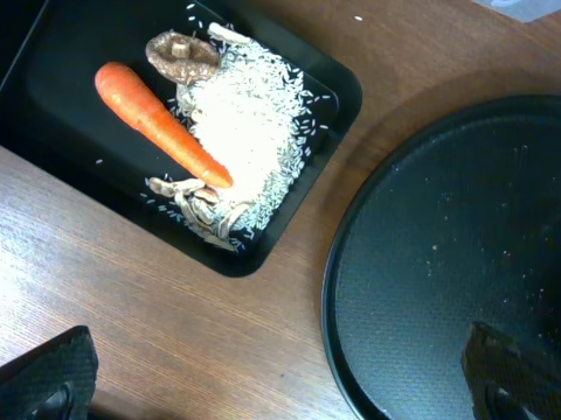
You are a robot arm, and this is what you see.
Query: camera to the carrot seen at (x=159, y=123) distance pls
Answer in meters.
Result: 0.298 meters.
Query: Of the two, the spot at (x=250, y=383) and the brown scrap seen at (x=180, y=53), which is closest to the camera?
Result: The brown scrap seen at (x=180, y=53).
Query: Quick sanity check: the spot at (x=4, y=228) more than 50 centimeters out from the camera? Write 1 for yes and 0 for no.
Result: 0
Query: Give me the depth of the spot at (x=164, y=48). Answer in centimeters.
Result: 29.6 centimeters.
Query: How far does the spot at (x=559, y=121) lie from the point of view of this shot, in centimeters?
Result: 33.7 centimeters.
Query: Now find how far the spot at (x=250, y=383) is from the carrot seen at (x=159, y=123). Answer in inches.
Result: 9.8 inches.
